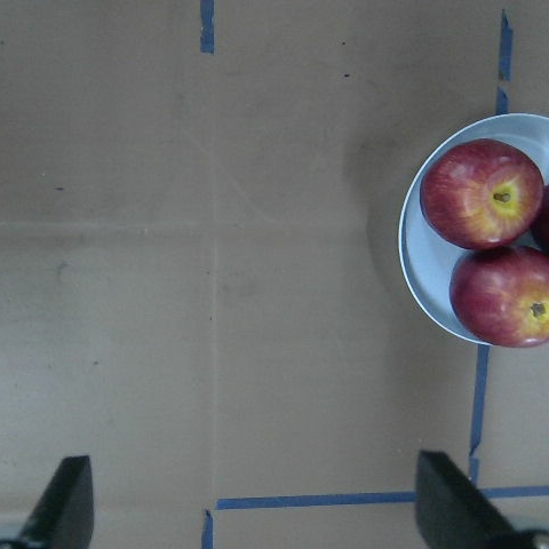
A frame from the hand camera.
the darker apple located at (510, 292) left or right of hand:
right
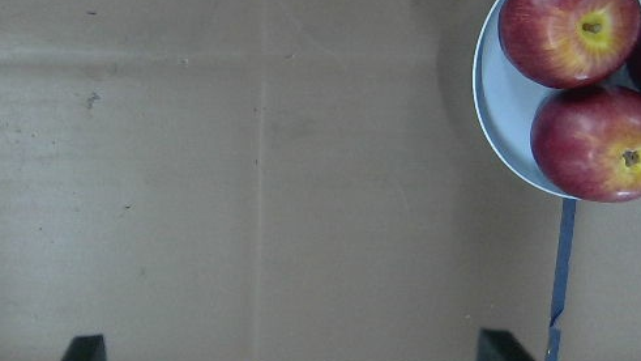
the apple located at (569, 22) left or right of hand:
right
